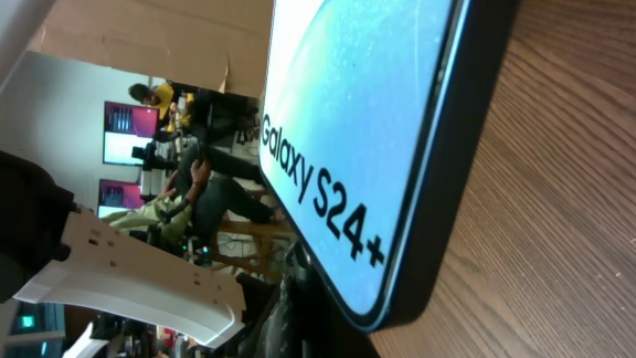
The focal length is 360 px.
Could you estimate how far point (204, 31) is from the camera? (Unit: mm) 769 millimeters.
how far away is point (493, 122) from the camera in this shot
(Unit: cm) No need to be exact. 30 centimeters.
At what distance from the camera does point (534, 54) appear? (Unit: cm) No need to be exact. 28 centimeters.
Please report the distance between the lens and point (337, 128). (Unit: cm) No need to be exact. 6 centimeters.
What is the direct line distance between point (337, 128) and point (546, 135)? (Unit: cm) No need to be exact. 26 centimeters.
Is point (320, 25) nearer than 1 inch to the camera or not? No.
